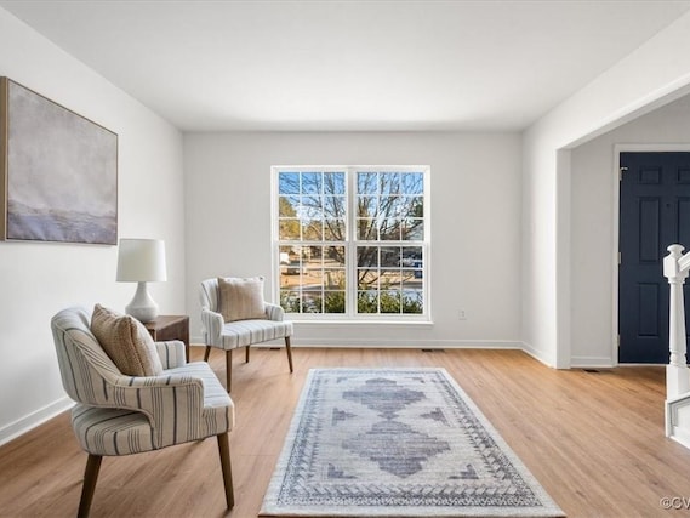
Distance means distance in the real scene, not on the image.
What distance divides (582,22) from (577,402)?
2.61m

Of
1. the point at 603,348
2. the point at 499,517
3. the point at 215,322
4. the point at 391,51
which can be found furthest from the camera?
the point at 603,348

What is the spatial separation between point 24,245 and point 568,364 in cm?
454

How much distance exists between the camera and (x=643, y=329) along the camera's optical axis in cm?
406

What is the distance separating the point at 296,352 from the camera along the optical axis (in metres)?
4.61

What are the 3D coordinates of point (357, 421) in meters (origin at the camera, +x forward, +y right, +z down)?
(2.70, 0.08, 1.06)

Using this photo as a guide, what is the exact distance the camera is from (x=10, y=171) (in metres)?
2.44

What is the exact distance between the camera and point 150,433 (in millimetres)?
1734

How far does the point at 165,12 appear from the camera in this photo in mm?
2428

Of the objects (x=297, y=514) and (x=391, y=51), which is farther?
(x=391, y=51)

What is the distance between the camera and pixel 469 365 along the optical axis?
4.09 meters

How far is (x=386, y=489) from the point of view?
192 cm

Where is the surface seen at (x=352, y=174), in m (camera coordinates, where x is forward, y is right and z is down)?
(4.94, 0.09, -1.02)

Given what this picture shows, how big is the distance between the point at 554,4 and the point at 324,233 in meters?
3.23

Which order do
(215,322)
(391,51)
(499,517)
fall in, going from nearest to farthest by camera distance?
(499,517) → (391,51) → (215,322)

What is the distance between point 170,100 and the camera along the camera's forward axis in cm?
385

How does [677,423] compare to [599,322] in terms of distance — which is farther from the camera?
[599,322]

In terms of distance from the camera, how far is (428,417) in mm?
2748

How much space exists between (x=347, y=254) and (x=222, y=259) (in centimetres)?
147

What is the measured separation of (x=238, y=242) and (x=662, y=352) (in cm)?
459

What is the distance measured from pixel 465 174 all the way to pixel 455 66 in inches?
73.4

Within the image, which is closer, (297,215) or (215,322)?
(215,322)

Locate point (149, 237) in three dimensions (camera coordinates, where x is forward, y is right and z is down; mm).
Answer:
(4089, -1926, -216)
